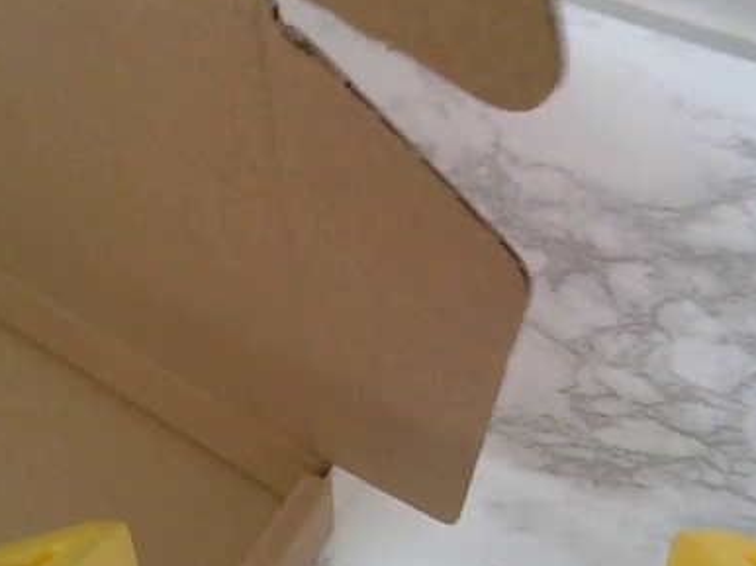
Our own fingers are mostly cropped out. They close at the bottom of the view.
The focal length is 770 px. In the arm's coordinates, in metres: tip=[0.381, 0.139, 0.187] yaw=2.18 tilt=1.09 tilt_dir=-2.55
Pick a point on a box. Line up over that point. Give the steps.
Box: at (112, 265)
Where the gripper would land: below the image
Gap right in the image: about -0.075 m
Gap up in the image: about 0.096 m
Image right, in the arm's axes = (cos(yaw), sin(yaw)) = (cos(2.18), sin(2.18)) = (-0.572, 0.820)
Image up, in the arm's axes = (-sin(yaw), cos(yaw)) = (-0.820, -0.572)
Move = gap right * image right + gap up * image up = -0.075 * (-0.572, 0.820) + 0.096 * (-0.820, -0.572) = (-0.036, -0.116) m
Target = tip + move = (0.381, 0.139) + (-0.036, -0.116) = (0.345, 0.023) m
Length of the move = sqrt((-0.036)^2 + (-0.116)^2) = 0.121 m
Lined up before moving (within 0.02 m)? 0.121 >= 0.02, so no
